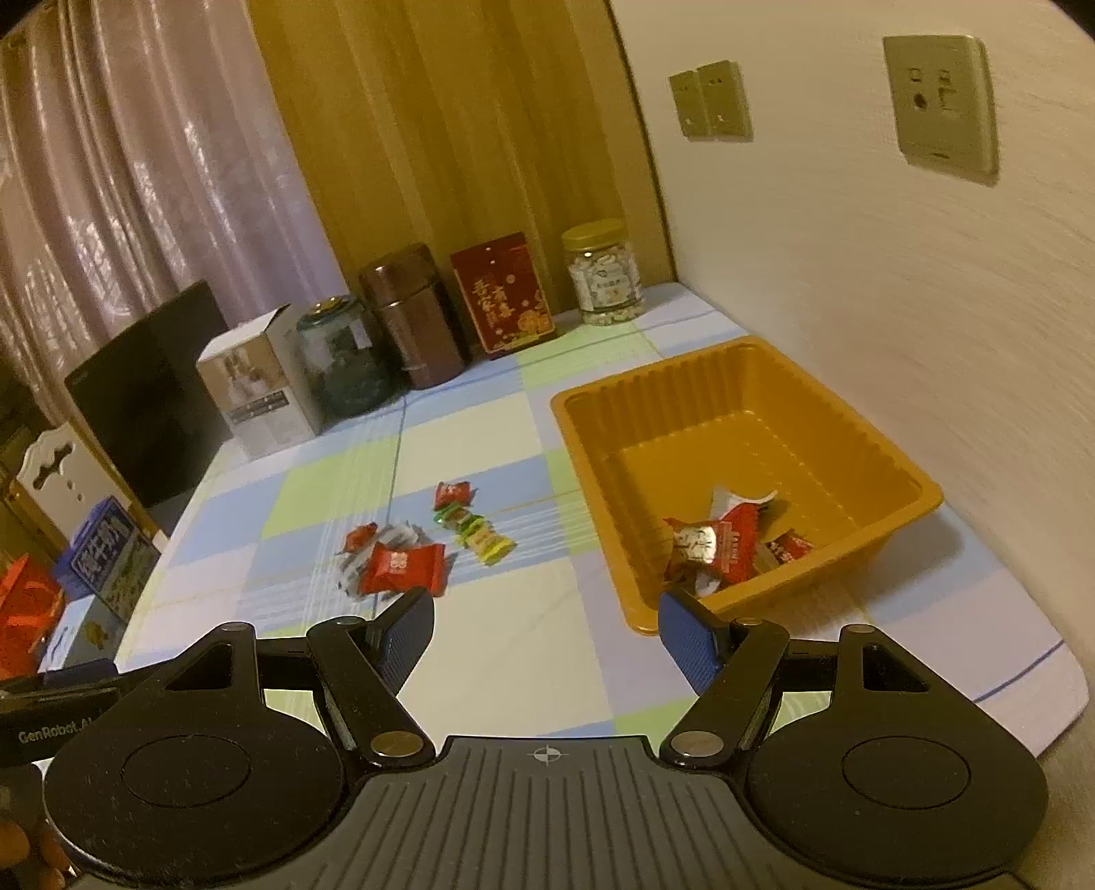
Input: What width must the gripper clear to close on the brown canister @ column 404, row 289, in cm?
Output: 10 centimeters
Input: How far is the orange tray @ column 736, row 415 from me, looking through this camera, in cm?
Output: 47 centimeters
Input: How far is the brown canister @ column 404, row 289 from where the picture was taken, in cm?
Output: 64 centimeters
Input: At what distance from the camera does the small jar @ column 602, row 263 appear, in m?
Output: 0.66 meters
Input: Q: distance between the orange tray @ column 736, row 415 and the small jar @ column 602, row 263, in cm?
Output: 32 centimeters
